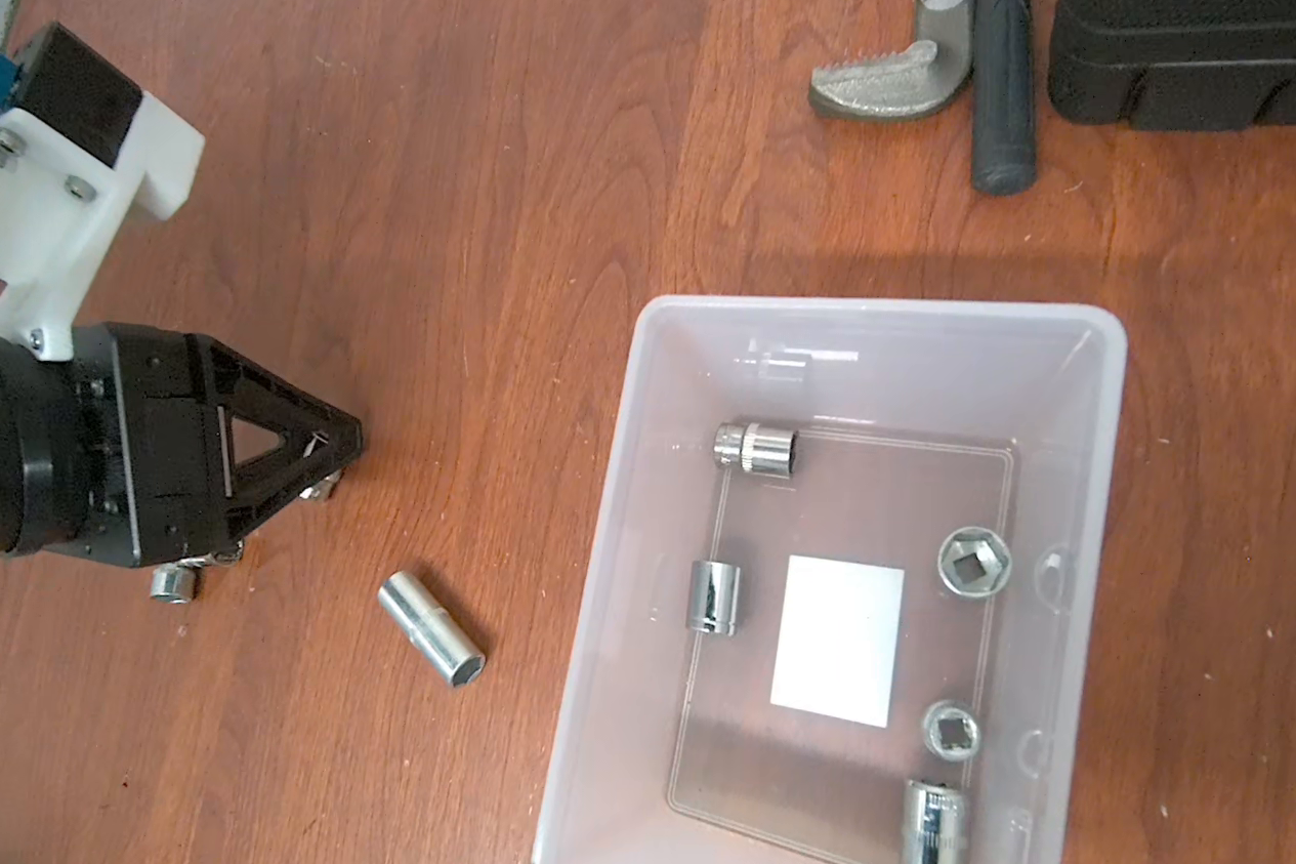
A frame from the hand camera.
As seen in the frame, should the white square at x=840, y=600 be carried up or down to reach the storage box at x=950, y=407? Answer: up
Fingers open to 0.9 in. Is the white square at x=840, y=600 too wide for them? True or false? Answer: True.
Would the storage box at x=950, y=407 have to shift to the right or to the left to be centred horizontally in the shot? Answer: left
